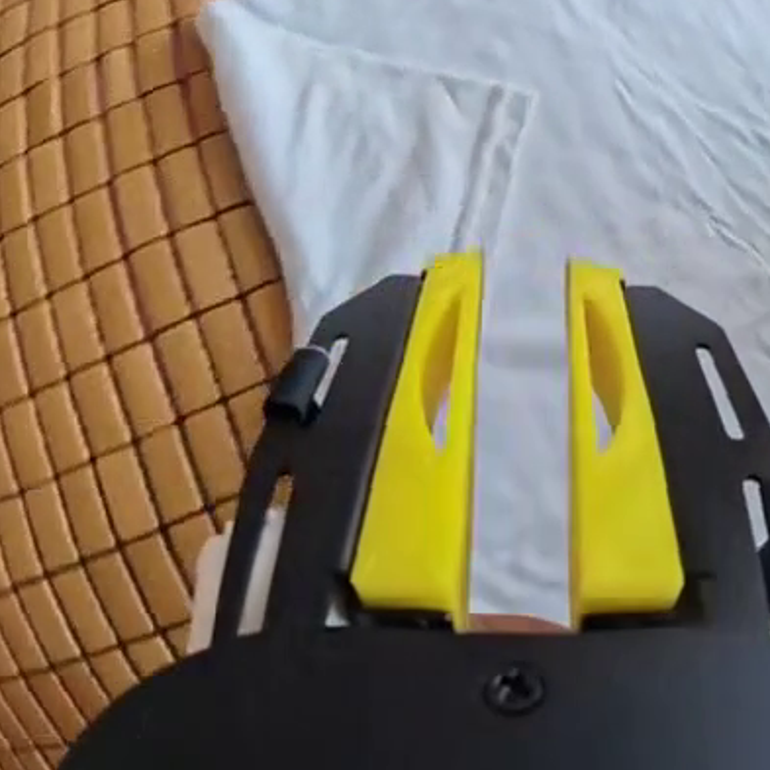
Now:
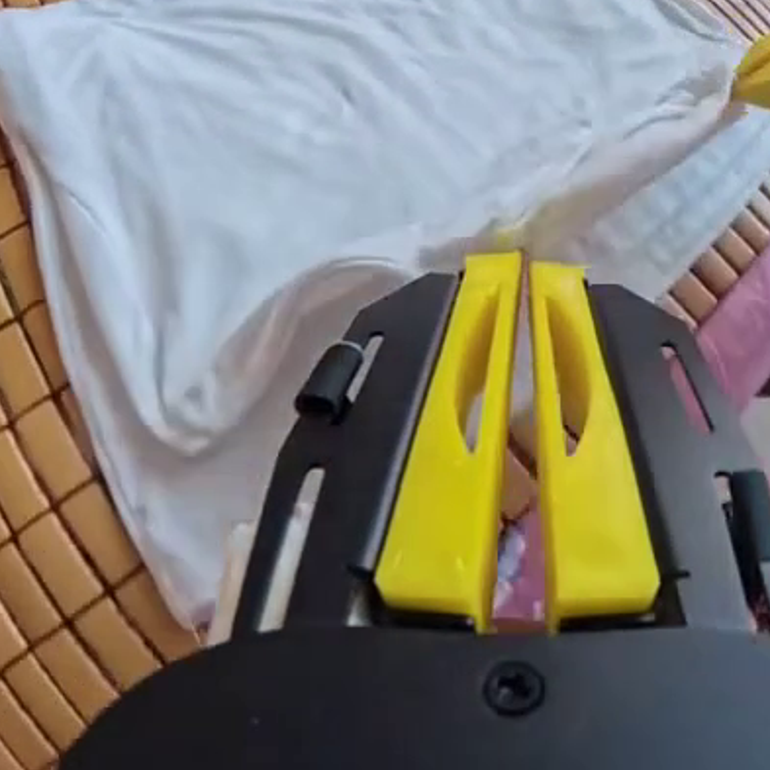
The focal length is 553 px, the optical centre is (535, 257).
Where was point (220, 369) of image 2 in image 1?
hidden
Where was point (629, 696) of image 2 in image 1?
on the gripper
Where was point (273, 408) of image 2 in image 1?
hidden
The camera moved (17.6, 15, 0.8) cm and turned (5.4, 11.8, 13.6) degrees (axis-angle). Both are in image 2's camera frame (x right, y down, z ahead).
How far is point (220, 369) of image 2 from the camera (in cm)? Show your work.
Same point in image 1: hidden, so can't triangulate
Depth by eye ≈ 19.7 cm
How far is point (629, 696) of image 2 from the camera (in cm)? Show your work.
Same point in image 1: it moves with the camera, so can't triangulate
Depth by eye ≈ 4.5 cm
